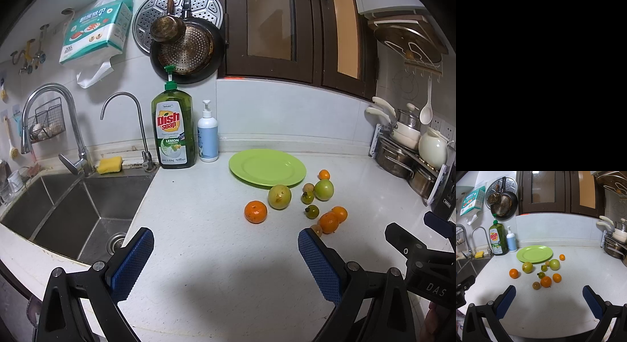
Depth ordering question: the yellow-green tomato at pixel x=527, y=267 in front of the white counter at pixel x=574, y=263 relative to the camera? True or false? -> true
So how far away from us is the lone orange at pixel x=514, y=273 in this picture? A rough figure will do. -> 31 cm
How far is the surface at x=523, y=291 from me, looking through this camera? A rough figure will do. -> 27 cm
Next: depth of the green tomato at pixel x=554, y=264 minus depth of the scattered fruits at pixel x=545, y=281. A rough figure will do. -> 8 cm
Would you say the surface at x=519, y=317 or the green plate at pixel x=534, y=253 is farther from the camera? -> the green plate at pixel x=534, y=253
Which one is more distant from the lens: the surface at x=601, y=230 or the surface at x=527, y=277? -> the surface at x=601, y=230
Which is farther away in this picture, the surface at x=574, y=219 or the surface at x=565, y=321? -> the surface at x=574, y=219
